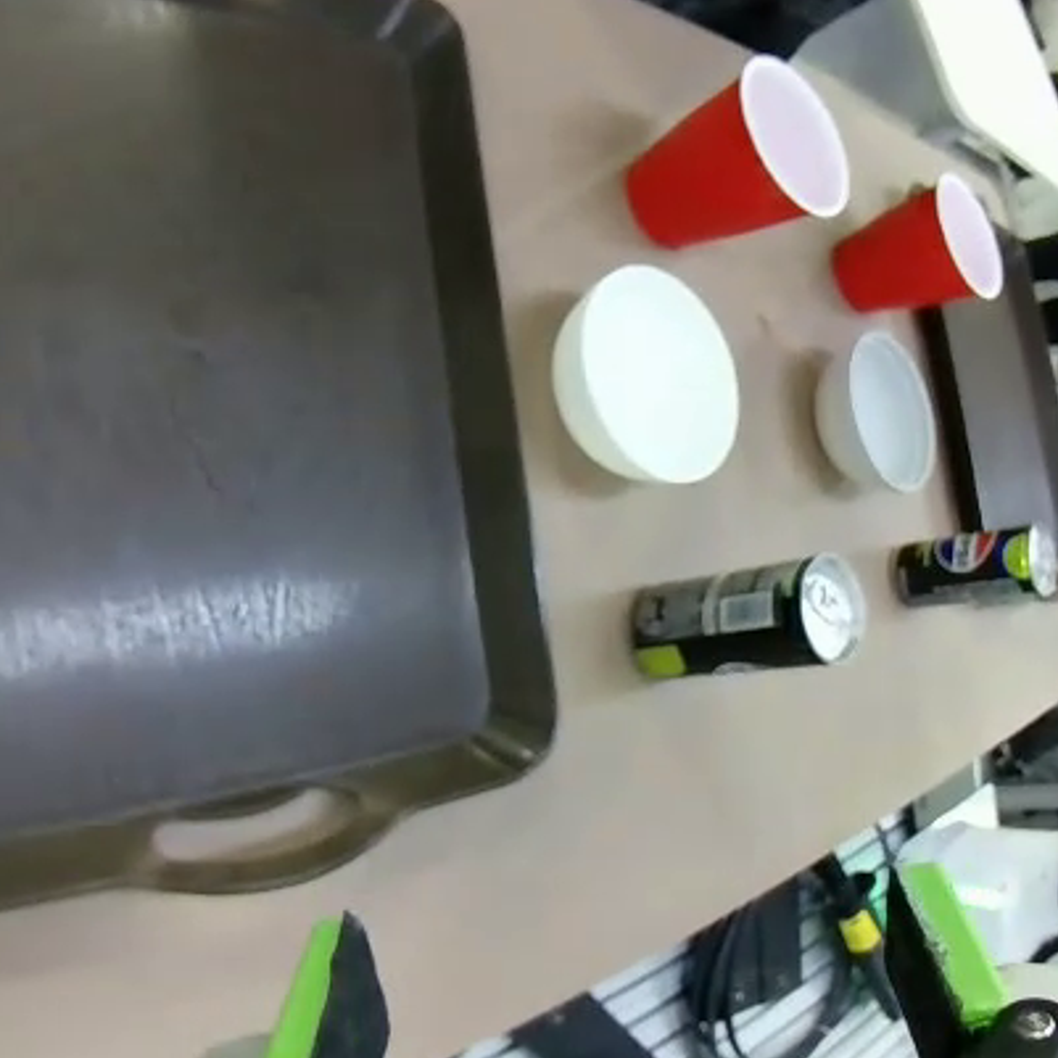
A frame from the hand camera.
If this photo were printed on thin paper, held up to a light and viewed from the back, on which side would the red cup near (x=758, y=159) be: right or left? left
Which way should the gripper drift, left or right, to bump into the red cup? right
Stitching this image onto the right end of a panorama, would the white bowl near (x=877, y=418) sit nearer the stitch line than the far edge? no
